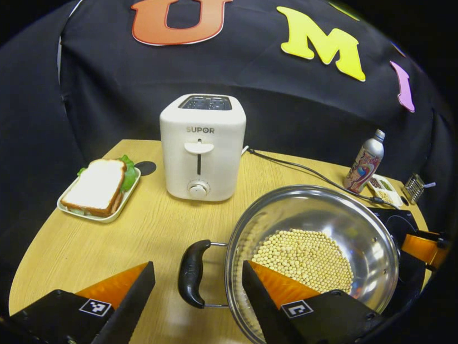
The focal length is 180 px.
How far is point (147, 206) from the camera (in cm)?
27.7
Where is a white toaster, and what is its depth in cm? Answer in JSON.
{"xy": [202, 119], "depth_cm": 19.8}
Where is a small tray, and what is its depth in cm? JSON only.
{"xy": [110, 219], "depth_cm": 23.6}
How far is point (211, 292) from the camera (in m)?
0.179
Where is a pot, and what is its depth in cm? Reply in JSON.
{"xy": [308, 207], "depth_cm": 23.7}
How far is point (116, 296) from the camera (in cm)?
8.4
